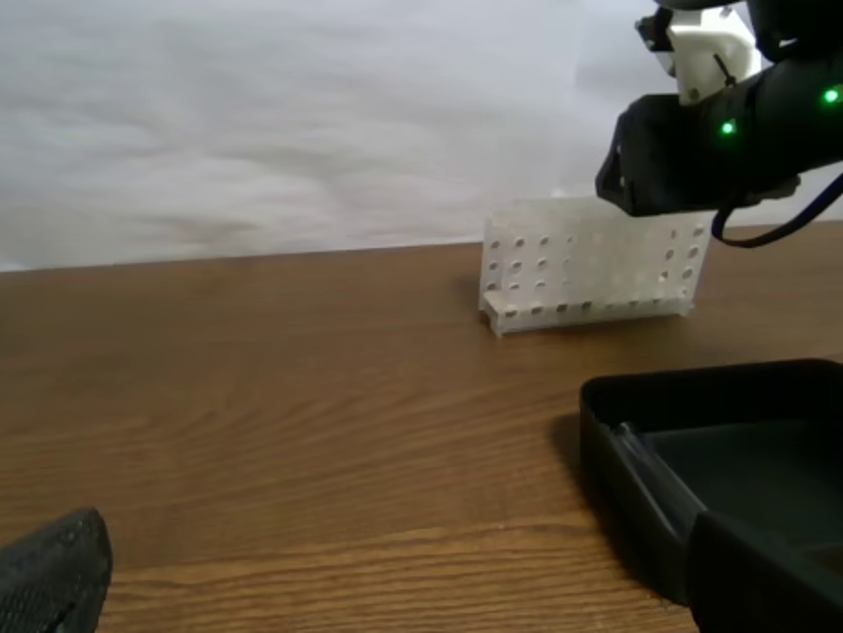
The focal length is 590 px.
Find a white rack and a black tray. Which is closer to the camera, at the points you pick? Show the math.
White rack: pixel (584, 265), depth ≈ 46.3 cm
Black tray: pixel (776, 444), depth ≈ 36.7 cm
Compare the depths: 36.7 < 46.3
Closer to the camera: black tray
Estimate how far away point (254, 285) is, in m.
0.565
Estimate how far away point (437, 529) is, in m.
0.313
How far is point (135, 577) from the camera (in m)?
0.288
